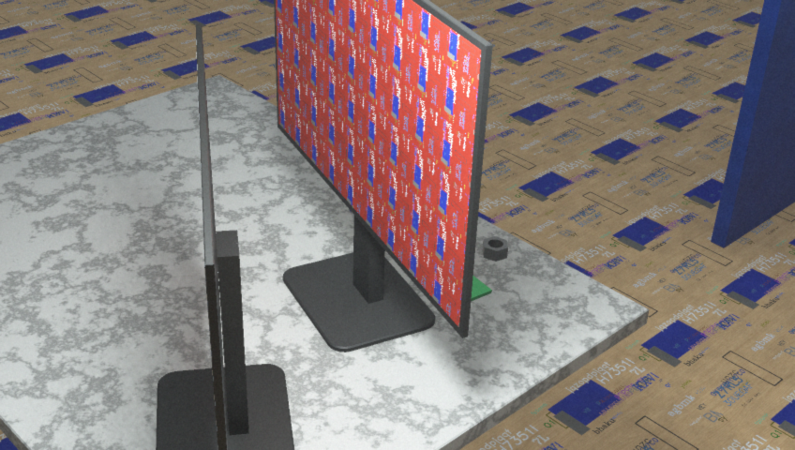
| the nut located at [495, 248] observed depth (metres) | 1.72 |
| dist the monitor located at [386, 158] to the nut located at [495, 248] (metres) | 0.38 |
| point-to-point distance the surface at [487, 245]–the surface at [791, 293] (metres) | 1.53 |
